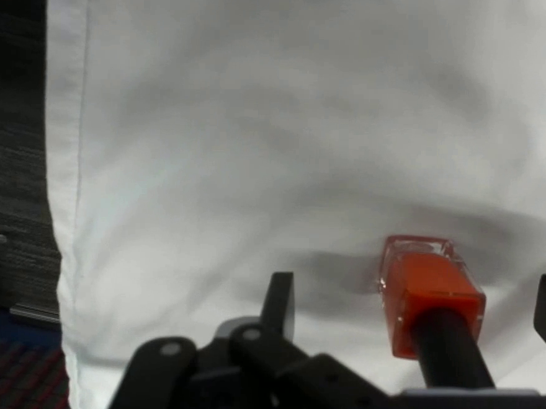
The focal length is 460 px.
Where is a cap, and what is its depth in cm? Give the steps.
Pixel: (451, 348)
Opposite edges: (420, 367), (476, 343)
Span in the image = sqrt((476 - 420)**2 + (367 - 343)**2) = 61 px
Physical span ~ 1.8 cm
Distance from the camera = focal length * physical span / span in the image = 460 * 1.8 / 61 = 13.6 cm
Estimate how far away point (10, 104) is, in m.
1.005
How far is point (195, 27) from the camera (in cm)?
14.5
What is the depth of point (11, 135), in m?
1.035
